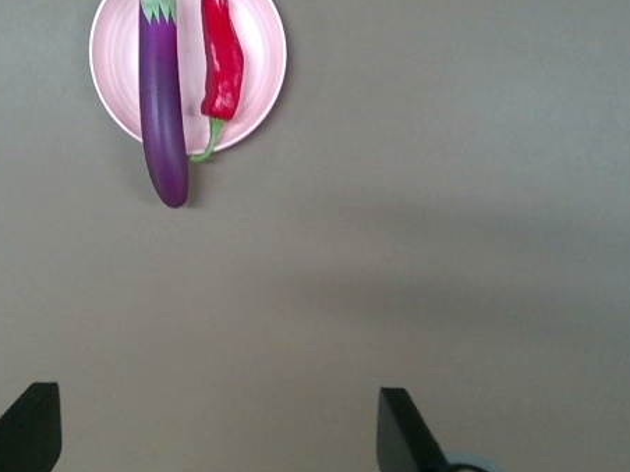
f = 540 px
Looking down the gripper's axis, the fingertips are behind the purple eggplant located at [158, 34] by 36 centimetres.
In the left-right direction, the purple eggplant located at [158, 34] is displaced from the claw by 8 centimetres to the left.
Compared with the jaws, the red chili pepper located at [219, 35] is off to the left.
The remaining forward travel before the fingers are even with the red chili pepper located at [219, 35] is 39 centimetres.
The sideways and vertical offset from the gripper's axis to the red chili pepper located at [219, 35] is 2 centimetres to the left and 21 centimetres up.
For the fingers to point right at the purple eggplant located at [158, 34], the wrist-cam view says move up.
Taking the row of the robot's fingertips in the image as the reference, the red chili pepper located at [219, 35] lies above it.
